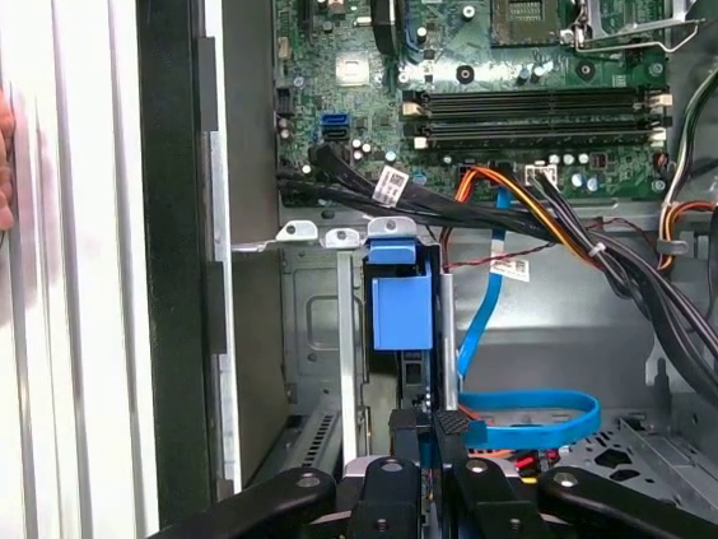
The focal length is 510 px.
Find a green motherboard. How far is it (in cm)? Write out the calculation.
Pixel: (474, 80)
Edges: (278, 64), (666, 64)
Size in pixels = 666 - 278 = 388 px
True size ≈ 24.3 cm
Distance from the camera = focal length · true size / size in pixels = 510 · 24.3 / 388 = 31.9 cm
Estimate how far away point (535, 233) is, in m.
0.270
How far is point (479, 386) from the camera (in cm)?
34.1
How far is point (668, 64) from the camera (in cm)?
32.3
